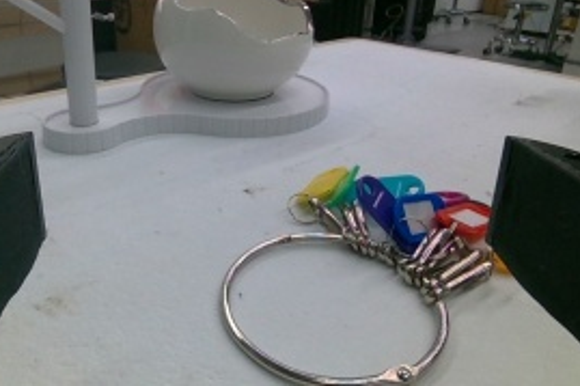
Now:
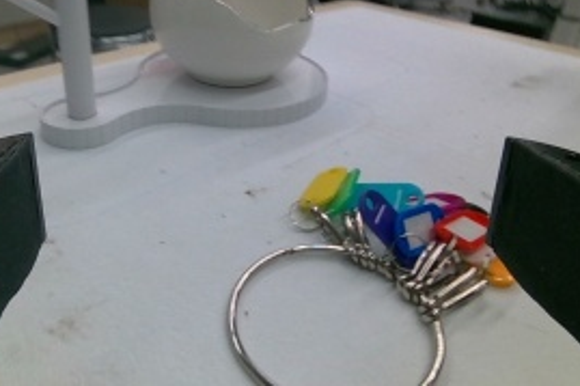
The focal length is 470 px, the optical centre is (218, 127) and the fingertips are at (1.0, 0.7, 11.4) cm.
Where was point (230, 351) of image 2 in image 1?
[222, 328]
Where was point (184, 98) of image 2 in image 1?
[185, 109]
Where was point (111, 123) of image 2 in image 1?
[112, 129]
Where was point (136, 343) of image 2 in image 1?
[125, 320]
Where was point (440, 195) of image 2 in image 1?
[444, 193]
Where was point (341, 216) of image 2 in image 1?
[341, 208]
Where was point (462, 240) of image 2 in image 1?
[464, 225]
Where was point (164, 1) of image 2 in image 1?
[167, 19]
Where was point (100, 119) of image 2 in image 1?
[101, 126]
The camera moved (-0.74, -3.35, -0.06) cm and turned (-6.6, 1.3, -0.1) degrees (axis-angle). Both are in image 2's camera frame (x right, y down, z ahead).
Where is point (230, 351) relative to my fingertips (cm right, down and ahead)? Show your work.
In image 1: (222, 328)
Lens distortion: small
Without the rotation = (222, 328) rotated by (6.6, -1.3, 0.1) degrees = (211, 267)
Disparity in y = 267 - 351 = -84 px
Pixels from centre = 267 - 127 = 140 px
Depth = (focal length × move down - pixels from centre × move ahead) / disparity = (470 × (-3.35) - 140 × (-0.06)) / (-84) = (-1574.5 - (-8.4)) / (-84) = -1566.1 / (-84) = 18.6 cm
Right of the camera = (x - centre x) × depth / focal length = (230 - 218) × 18.6 / 470 = 0.5 cm
Down from the camera = (y - centre y) × depth / focal length = (351 - 127) × 18.6 / 470 = 8.9 cm
From the fingertips = (right, down, depth) - fingertips = (0.5, 8.9, 18.6) - (1.0, 0.7, 11.4) = (-0.5, 8.2, 7.2) cm
Between the fingers? no
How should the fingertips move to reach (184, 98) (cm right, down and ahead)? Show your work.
In image 1: (185, 109)
Lens distortion: small
Without the rotation = (185, 109) rotated by (6.6, -1.3, 0.1) degrees = (174, 54)
Disparity in y = 54 - 98 = -44 px
Pixels from centre = 54 - 127 = -73 px
Depth = (focal length × move down - pixels from centre × move ahead) / disparity = (470 × (-3.35) - (-73) × (-0.06)) / (-44) = (-1574.5 - 4.38) / (-44) = -1578.88 / (-44) = 35.9 cm
Right of the camera = (x - centre x) × depth / focal length = (184 - 218) × 35.9 / 470 = -2.6 cm
Down from the camera = (y - centre y) × depth / focal length = (98 - 127) × 35.9 / 470 = -2.2 cm
From the fingertips = (right, down, depth) - fingertips = (-2.6, -2.2, 35.9) - (1.0, 0.7, 11.4) = (-3.6, -2.9, 24.5) cm
Between the fingers? no
